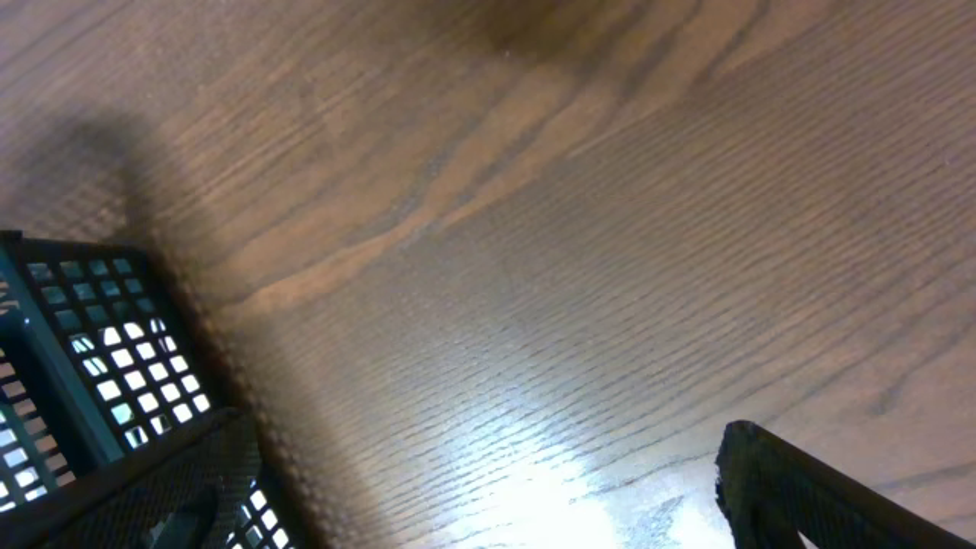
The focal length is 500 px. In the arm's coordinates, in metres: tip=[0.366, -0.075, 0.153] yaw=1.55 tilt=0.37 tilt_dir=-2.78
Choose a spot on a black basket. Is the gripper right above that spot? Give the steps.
Black basket: pixel (107, 382)
Where the gripper would land: (531, 314)
Gap right in the image ≈ -0.184 m
Gap up in the image ≈ -0.025 m
Image right, in the arm's axes = (cos(yaw), sin(yaw)) = (cos(1.55), sin(1.55)) = (0.021, 1.000)
Image up, in the arm's axes = (-sin(yaw), cos(yaw)) = (-1.000, 0.021)
Move = gap right · image right + gap up · image up = -0.184 · (0.021, 1.000) + (-0.025) · (-1.000, 0.021) = (0.021, -0.185) m
Goal = tip + move = (0.366, -0.075) + (0.021, -0.185) = (0.387, -0.260) m
Distance to move = √(0.021² + (-0.185)²) = 0.186 m
Lined up (within 0.02 m)? 0.186 ≥ 0.02, so no
